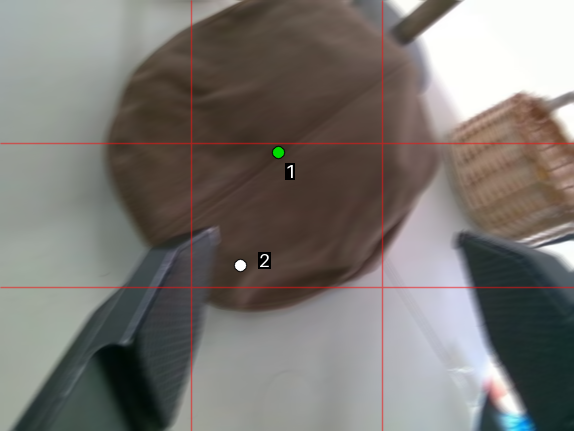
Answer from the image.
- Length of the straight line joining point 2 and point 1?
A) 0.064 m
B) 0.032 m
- A
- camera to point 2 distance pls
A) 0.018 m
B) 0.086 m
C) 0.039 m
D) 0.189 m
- D
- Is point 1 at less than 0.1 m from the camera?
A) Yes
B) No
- B
